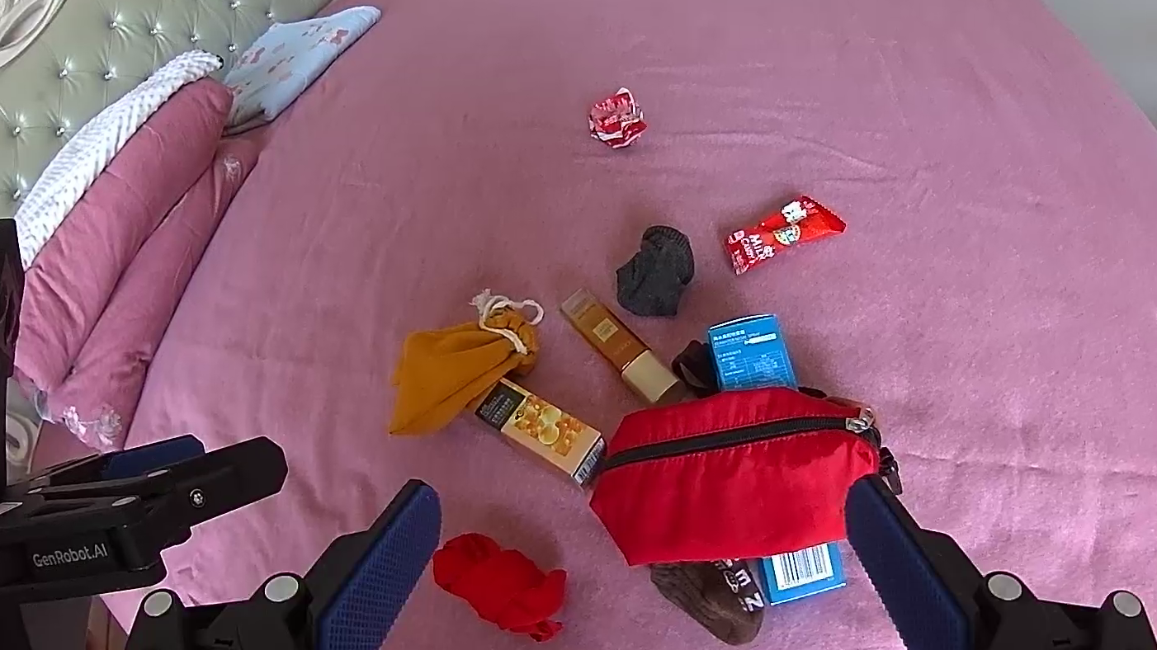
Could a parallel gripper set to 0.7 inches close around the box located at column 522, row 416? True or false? False
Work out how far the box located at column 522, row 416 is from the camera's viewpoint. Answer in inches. 13.2 inches
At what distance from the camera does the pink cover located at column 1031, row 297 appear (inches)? 13.6 inches
